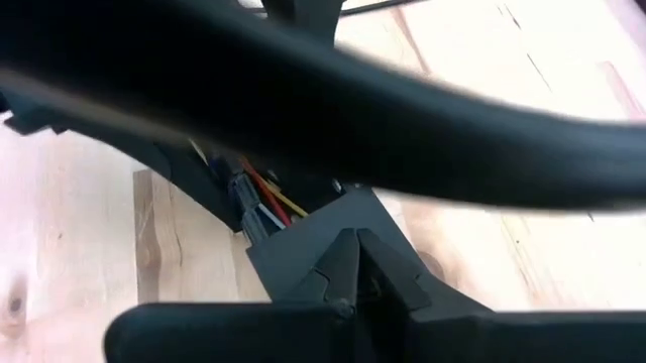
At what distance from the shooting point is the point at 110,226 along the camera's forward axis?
157 mm

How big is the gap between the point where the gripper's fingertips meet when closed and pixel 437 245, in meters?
0.068

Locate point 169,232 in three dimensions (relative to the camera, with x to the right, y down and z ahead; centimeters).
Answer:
(-7.6, 2.4, 15.7)

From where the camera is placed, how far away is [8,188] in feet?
0.529

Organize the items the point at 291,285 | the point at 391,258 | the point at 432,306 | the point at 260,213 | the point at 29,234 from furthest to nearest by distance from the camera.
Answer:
the point at 29,234 → the point at 260,213 → the point at 291,285 → the point at 391,258 → the point at 432,306

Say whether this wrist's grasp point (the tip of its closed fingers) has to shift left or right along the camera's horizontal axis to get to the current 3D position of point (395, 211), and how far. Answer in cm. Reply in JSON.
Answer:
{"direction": "right", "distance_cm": 2.5}

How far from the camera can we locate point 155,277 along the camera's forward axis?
149 millimetres

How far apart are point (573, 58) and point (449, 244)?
0.515ft

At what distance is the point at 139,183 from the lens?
165 millimetres

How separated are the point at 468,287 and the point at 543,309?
35 mm

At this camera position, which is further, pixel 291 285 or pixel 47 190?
pixel 47 190

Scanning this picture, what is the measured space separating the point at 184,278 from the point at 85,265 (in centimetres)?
4.7

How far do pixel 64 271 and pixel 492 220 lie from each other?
0.208m

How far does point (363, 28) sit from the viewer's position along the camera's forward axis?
211mm

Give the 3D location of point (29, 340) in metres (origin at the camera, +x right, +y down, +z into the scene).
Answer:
(-0.126, 0.067, 0.137)

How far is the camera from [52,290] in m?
0.145

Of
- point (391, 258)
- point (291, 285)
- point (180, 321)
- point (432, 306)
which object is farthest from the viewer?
point (291, 285)

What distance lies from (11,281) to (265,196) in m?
0.124

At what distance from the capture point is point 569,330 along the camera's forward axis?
1.31 inches

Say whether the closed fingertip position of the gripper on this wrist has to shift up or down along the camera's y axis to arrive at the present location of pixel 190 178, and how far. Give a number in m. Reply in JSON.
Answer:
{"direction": "up", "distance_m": 0.020}

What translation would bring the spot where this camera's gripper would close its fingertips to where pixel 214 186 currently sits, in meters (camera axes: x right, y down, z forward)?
(-0.056, -0.017, 0.023)

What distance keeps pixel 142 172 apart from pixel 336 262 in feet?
0.443

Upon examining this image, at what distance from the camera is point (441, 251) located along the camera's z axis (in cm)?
15.8

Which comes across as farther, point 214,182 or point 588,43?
point 588,43

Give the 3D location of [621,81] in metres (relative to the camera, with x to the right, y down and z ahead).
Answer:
(0.186, -0.064, 0.203)

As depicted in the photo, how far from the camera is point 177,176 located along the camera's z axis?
11.9 centimetres

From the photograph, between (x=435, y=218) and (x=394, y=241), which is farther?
(x=435, y=218)
